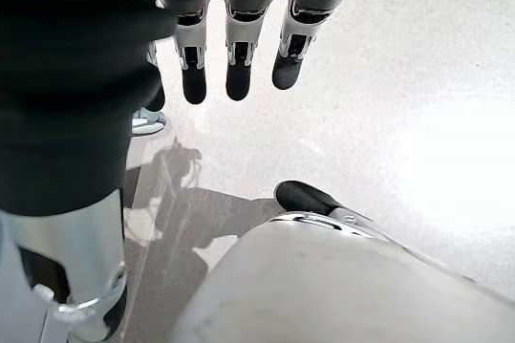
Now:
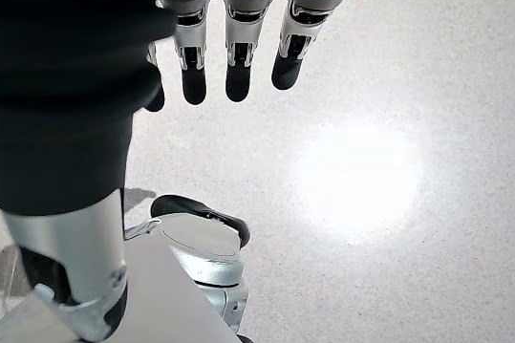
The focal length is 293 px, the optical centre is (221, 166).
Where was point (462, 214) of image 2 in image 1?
out of view
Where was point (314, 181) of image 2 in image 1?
[463, 190]
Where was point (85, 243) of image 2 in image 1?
on the gripper
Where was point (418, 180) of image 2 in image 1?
out of view
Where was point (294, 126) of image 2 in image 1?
[449, 125]
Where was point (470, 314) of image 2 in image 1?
out of view
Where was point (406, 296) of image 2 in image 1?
out of view
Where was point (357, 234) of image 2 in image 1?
[506, 257]
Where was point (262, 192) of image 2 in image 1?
[396, 193]
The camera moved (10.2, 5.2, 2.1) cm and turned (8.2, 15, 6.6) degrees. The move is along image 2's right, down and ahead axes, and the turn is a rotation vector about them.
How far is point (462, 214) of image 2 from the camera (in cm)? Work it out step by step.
In image 1: out of view, so can't triangulate
Depth by eye ≈ 55.5 cm
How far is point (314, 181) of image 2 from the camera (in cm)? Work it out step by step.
In image 1: (463, 190)
Lens distortion: small
Without the rotation = (463, 190) rotated by (-8.2, -15, -6.6) degrees = (360, 206)
Parallax in x = 360 - 314 = 46 px
Pixels from centre = 360 - 221 = 139 px
Depth = (focal length * move right - pixels from centre * move ahead) / parallax = (293 * 10.2 - 139 * 2.1) / 46 = (2988.6 - 291.9) / 46 = 2696.7 / 46 = 58.6 cm
